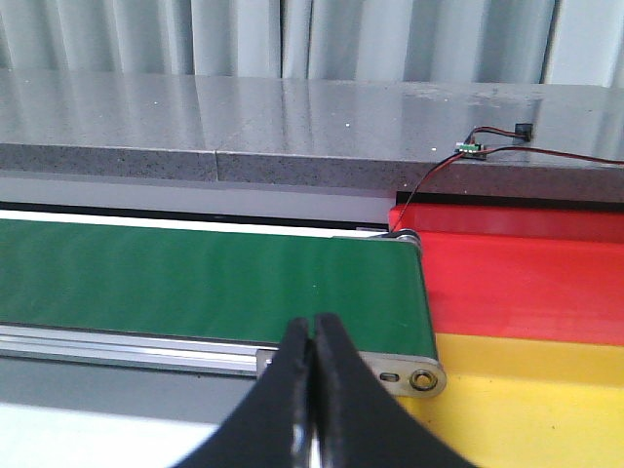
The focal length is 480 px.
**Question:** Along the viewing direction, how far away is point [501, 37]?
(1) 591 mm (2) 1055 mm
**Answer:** 2

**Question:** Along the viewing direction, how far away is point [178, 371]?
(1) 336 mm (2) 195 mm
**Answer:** 1

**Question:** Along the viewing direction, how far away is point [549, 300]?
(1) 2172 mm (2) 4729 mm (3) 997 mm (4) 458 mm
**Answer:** 4

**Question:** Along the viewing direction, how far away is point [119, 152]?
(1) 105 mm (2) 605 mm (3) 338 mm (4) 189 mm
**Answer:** 2

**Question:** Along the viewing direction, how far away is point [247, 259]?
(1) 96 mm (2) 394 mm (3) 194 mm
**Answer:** 2

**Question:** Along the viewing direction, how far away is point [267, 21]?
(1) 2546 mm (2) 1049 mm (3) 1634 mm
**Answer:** 2

